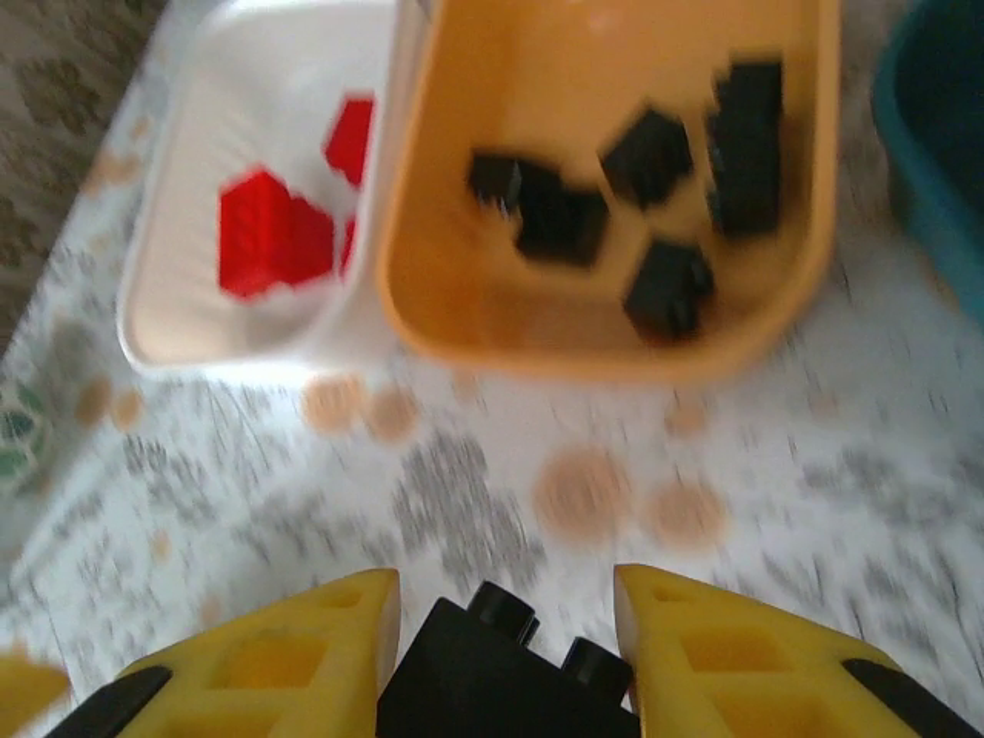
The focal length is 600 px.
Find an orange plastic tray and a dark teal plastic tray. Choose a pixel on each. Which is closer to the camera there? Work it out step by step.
Orange plastic tray: pixel (545, 77), depth ≈ 31.4 cm
Dark teal plastic tray: pixel (930, 69), depth ≈ 19.4 cm
Depths: 19.4 < 31.4
Closer: dark teal plastic tray
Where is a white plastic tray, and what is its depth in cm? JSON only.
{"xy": [271, 68], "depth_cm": 39.4}
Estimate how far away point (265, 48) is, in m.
0.38
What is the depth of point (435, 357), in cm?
21.9
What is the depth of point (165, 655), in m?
0.07
